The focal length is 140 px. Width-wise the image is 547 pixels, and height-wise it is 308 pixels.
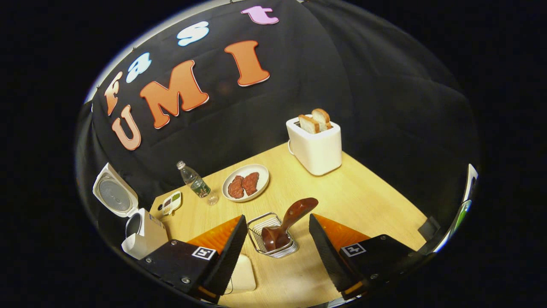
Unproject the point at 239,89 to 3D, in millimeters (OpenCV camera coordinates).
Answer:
(-177, -393, 608)

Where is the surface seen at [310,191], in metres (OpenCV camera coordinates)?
(0.111, 0.119, 0.396)

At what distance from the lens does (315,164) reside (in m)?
0.402

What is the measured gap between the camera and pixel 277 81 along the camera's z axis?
2.086 feet

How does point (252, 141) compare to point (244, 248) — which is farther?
point (252, 141)

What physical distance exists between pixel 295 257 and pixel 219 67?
89.0 cm

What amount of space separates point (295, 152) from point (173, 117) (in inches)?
26.19

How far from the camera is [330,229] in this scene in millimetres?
101

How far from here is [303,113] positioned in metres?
0.760

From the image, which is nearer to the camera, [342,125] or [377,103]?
[377,103]

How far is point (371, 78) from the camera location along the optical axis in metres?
0.452

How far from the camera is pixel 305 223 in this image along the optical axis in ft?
1.000

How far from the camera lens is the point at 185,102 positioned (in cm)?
54.7

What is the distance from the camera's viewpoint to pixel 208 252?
6.2cm

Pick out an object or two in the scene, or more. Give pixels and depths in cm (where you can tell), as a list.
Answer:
- wooden table [363, 196]: 30.2 cm
- white toaster [316, 145]: 36.0 cm
- pale rice container [241, 267]
- small bottle [194, 179]: 42.3 cm
- dark wooden spoon [290, 218]
- wire chopstick holder [289, 249]

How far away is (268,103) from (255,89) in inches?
4.37

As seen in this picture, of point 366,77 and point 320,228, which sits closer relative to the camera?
point 320,228

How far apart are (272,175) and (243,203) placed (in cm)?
16.4
